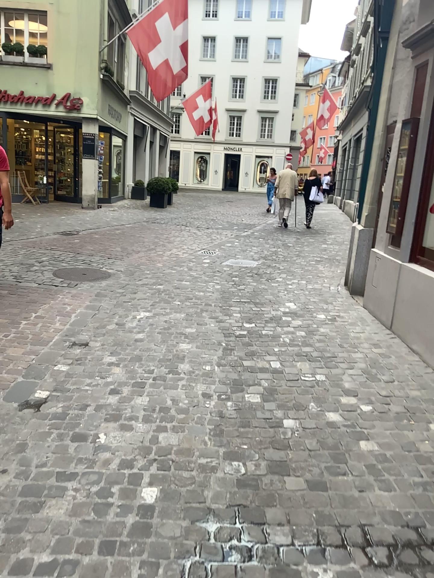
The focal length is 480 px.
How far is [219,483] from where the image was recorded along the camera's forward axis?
218 centimetres

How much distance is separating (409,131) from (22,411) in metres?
3.82

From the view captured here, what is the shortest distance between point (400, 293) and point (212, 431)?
2.43 meters

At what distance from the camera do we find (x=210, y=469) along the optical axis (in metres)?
2.28

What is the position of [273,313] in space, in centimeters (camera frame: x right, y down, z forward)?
(57, 31, 478)

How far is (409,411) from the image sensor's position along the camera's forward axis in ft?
9.58

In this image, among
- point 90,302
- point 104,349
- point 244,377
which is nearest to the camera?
point 244,377

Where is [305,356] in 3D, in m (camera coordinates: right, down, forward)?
(0.69, 0.57, 3.72)

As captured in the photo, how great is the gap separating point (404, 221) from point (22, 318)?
136 inches

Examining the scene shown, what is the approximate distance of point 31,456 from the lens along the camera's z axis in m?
2.31

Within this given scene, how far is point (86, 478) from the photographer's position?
7.09 feet

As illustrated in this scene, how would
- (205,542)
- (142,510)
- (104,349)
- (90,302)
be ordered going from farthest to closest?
(90,302) > (104,349) > (142,510) > (205,542)

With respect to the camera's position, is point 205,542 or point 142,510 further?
point 142,510

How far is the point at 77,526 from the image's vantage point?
1.85 meters

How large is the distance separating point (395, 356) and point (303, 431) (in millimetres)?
1508

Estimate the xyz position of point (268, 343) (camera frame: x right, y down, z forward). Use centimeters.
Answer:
(44, 50, 398)

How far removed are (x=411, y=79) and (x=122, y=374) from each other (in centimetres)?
357

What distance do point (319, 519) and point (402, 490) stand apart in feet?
1.57

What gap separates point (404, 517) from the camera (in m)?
2.01

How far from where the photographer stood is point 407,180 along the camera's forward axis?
4281 mm

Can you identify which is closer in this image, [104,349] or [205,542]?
[205,542]

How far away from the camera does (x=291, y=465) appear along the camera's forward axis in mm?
2336
